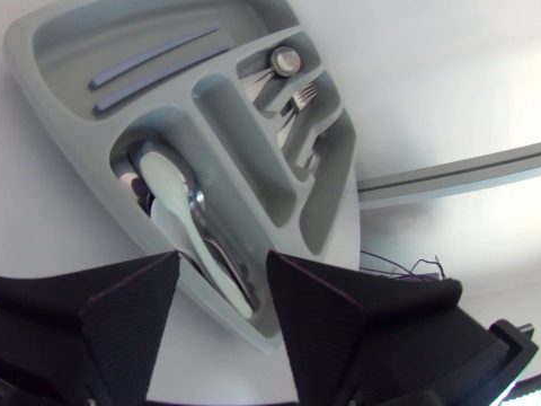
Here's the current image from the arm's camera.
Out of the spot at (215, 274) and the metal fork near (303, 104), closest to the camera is the spot at (215, 274).
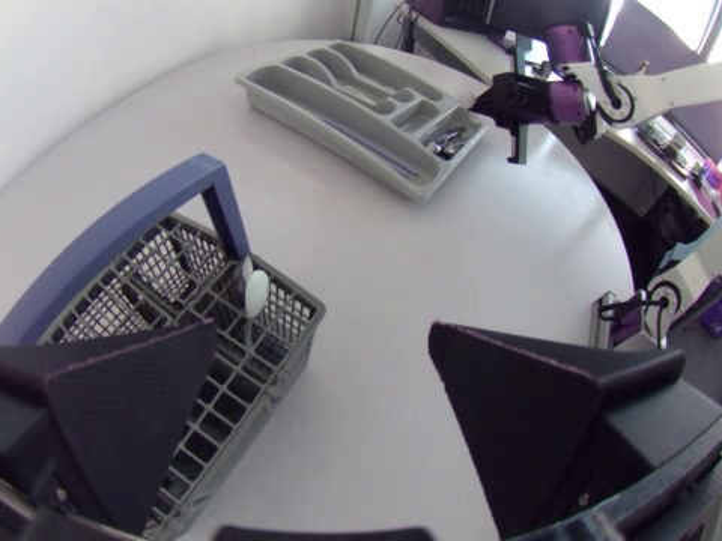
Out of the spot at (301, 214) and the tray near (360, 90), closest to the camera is the spot at (301, 214).
